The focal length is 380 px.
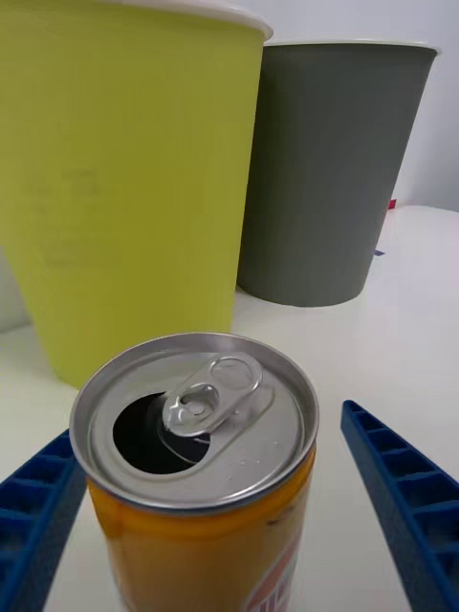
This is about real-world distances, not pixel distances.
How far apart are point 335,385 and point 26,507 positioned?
0.761 ft

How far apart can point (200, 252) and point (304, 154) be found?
0.475 ft

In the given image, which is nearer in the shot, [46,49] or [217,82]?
[46,49]

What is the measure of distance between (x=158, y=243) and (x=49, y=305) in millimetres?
88

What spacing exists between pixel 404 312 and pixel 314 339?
0.370ft

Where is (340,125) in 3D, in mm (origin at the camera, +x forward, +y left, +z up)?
(298, -90, 145)

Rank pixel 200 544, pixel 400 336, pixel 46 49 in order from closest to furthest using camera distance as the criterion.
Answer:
pixel 200 544, pixel 46 49, pixel 400 336

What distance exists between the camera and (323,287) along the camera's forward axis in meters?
0.384

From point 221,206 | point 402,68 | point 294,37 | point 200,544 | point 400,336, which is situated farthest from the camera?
point 294,37

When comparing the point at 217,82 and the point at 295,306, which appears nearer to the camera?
the point at 217,82

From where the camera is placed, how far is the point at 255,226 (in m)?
0.370

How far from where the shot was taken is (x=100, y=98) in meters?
0.168

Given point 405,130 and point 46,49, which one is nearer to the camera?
point 46,49

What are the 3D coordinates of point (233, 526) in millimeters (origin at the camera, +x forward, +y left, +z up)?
(63, -1, -37)

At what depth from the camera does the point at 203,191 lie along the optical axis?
0.217 meters

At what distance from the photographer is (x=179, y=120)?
18.6 centimetres

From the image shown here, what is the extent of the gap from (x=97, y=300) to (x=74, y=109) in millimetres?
107

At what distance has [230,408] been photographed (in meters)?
0.081

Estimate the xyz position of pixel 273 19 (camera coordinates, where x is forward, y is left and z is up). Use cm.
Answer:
(41.2, -5.0, 32.0)

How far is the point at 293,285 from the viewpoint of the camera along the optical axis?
1.268 ft

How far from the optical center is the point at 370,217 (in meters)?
0.358

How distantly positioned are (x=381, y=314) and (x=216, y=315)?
192 mm

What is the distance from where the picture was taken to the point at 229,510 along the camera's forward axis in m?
0.062
